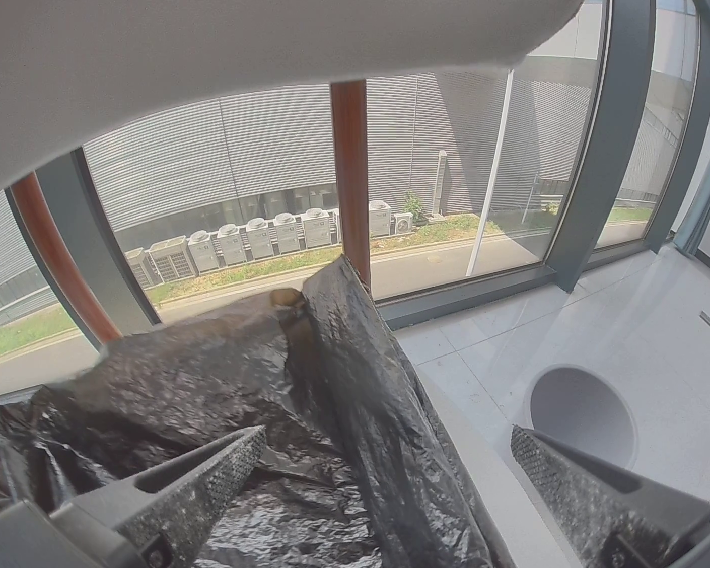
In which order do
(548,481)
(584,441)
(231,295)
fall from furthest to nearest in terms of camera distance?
(231,295)
(584,441)
(548,481)

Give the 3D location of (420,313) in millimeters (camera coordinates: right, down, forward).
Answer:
(198, 89, 778)

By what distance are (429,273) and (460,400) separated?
405 millimetres

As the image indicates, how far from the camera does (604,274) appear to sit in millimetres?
1022

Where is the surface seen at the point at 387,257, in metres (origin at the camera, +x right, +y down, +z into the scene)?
(0.091, -0.077, 0.736)

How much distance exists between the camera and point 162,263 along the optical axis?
54.1 cm

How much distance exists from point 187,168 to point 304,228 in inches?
11.23

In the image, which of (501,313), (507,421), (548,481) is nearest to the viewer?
(548,481)

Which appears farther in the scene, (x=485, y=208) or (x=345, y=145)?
(x=485, y=208)

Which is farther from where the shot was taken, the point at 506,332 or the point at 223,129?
the point at 506,332

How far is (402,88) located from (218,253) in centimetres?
54.7

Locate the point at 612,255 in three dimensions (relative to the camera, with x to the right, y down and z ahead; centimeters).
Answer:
(148.7, -20.3, 110.5)

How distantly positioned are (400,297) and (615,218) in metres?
1.460

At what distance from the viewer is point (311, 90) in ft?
1.482

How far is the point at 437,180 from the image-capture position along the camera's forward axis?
2.113 feet

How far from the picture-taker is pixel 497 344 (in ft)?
2.345

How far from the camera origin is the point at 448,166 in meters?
0.629

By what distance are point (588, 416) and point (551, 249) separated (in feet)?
2.677

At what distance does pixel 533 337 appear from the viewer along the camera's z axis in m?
0.726

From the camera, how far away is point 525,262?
0.949 m

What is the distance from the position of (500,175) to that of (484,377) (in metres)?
0.589

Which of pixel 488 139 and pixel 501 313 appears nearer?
pixel 488 139

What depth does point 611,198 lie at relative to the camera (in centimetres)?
64.8
